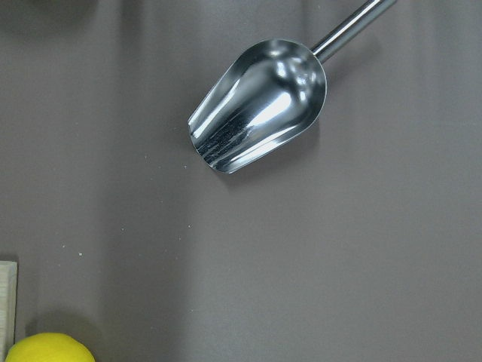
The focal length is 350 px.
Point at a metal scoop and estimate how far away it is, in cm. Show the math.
Location: (269, 94)
Edge pixels: (262, 42), (323, 104)
Size in the image = sqrt((323 - 262)^2 + (104 - 42)^2) = 87 px
Physical size ≈ 8.4 cm
Distance = focal length * physical size / size in the image = 350 * 8.4 / 87 = 33.8 cm
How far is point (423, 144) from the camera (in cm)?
37.4
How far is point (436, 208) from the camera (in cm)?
37.1
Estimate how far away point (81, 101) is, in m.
0.377
